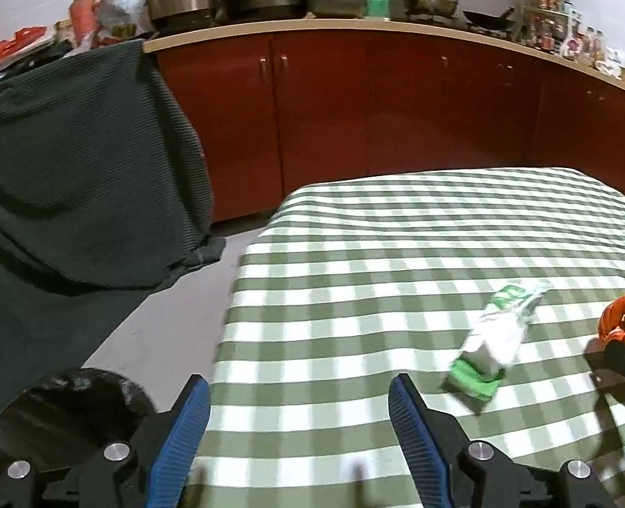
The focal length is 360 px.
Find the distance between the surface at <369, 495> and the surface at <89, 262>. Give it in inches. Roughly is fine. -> 48 in
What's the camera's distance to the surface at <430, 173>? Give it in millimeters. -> 431 mm
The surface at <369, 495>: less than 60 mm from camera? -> no
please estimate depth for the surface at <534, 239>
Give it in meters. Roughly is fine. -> 0.29 m
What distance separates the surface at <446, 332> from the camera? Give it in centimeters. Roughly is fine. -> 20 cm
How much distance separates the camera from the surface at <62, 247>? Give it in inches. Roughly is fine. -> 39 in
